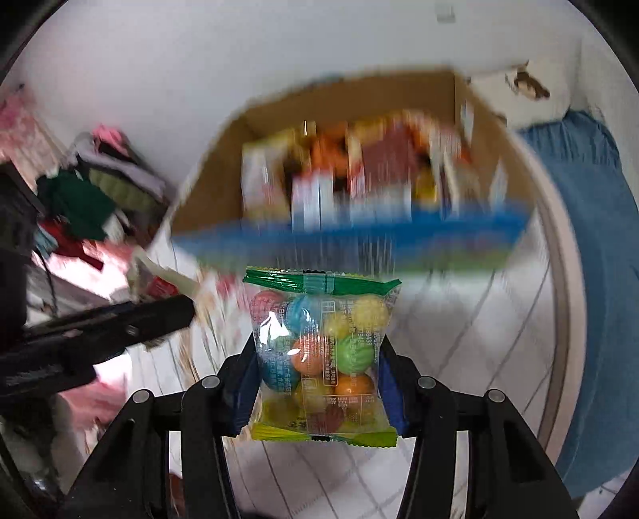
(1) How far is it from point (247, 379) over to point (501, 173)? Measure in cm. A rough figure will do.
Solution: Roughly 24 cm
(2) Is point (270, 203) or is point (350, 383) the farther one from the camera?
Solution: Point (270, 203)
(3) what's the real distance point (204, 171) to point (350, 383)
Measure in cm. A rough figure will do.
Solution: Roughly 29 cm
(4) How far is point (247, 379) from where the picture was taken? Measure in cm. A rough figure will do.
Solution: Roughly 9 cm
